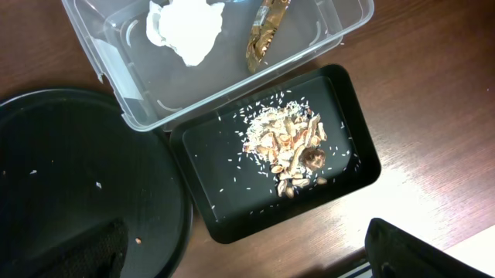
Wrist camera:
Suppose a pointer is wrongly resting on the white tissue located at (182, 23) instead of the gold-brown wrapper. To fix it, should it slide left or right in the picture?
Right.

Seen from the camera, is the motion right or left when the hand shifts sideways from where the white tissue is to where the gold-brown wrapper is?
Right.

